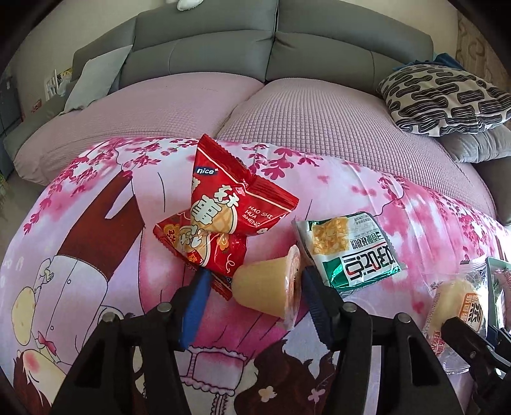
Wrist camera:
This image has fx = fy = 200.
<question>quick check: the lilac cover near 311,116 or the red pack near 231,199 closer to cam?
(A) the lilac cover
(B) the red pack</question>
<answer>(B)</answer>
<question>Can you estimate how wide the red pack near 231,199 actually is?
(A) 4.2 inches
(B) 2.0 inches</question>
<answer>(B)</answer>
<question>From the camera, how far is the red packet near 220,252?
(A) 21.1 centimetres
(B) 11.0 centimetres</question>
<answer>(B)</answer>
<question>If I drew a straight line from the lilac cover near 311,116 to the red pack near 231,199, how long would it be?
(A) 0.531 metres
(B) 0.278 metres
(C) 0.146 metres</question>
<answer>(B)</answer>
